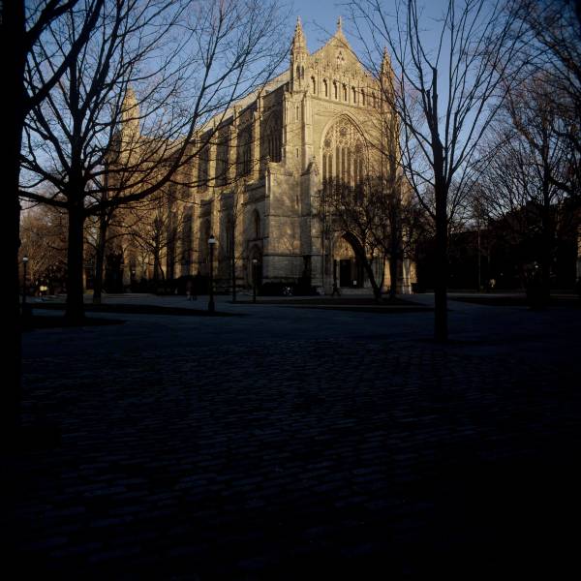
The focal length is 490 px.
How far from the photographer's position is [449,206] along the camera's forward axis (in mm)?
35688

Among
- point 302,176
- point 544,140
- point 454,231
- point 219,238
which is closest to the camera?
point 544,140

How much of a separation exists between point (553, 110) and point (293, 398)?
13856mm

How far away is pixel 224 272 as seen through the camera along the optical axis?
5391 centimetres

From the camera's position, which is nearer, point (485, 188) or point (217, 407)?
point (217, 407)

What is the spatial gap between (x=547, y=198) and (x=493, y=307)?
561cm

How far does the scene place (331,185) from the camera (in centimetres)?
3272

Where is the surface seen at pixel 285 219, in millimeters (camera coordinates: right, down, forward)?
(-503, -6721, 46469)

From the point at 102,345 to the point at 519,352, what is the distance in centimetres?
750

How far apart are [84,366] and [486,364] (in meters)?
5.75

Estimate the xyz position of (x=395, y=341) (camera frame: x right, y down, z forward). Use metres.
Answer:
(2.12, 1.03, 9.92)

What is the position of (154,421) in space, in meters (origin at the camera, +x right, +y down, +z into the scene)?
(-1.16, 1.12, 4.18)

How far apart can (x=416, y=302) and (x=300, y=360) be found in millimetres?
19700

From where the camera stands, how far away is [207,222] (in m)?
58.3

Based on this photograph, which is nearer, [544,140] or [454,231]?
[544,140]

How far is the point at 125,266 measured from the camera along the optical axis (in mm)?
65375

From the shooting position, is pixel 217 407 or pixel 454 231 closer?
pixel 217 407

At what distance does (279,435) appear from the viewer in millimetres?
3797

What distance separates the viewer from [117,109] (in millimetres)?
11859

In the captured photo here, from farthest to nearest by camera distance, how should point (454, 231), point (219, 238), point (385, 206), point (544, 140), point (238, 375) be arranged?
1. point (219, 238)
2. point (454, 231)
3. point (385, 206)
4. point (544, 140)
5. point (238, 375)

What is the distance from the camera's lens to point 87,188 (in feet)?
79.9

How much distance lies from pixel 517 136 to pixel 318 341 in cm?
1621

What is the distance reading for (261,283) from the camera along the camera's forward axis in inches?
1832
